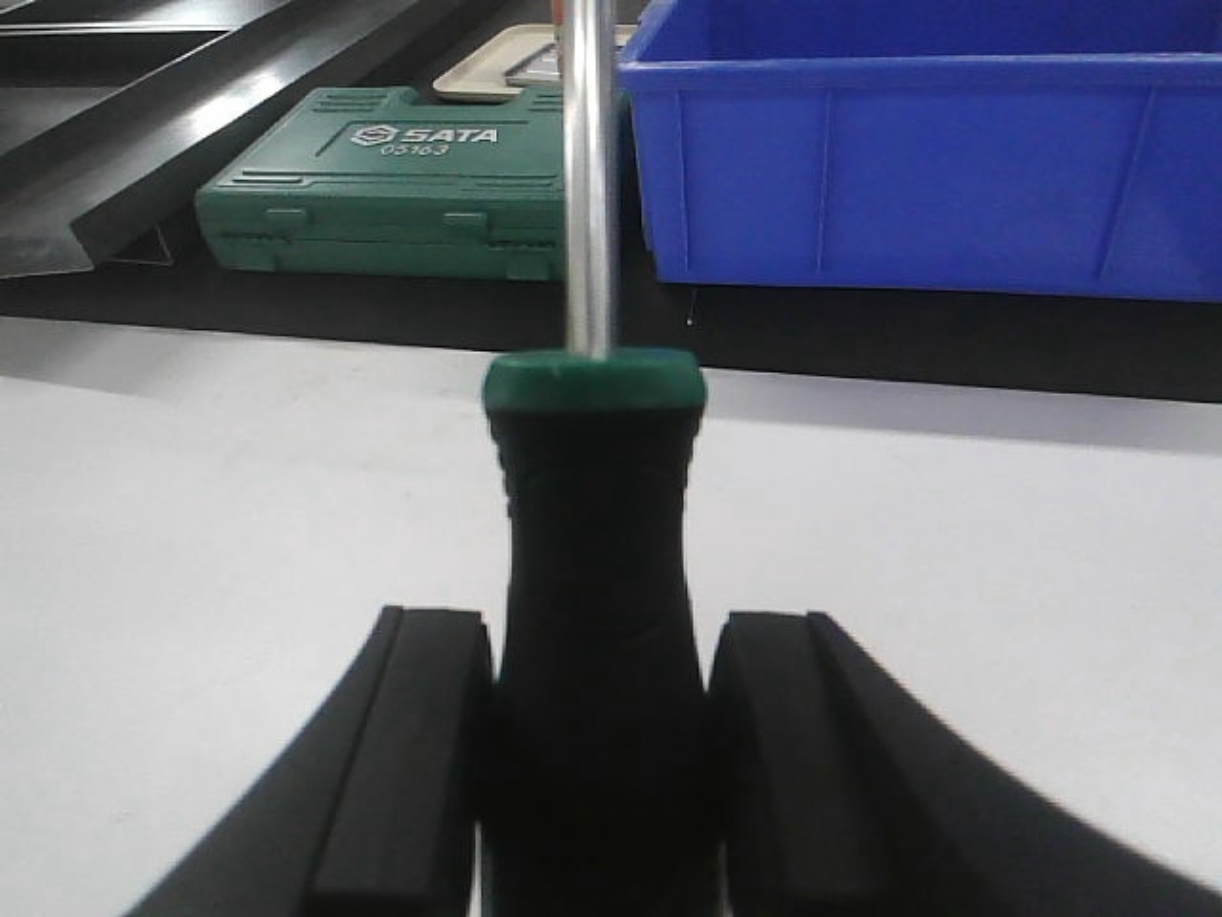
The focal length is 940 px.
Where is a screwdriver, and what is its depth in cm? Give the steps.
Position in the image: (596, 807)
Edge pixels: (499, 458), (690, 458)
Apparent span = 690 - 499 = 191 px
Actual span ~ 2.0 cm
Depth = focal length * actual span / apparent span = 940 * 2.0 / 191 = 9.8 cm
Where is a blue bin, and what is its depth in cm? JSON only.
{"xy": [936, 144], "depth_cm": 62.7}
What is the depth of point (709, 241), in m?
0.715
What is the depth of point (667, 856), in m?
0.101
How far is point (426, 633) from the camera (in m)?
0.103
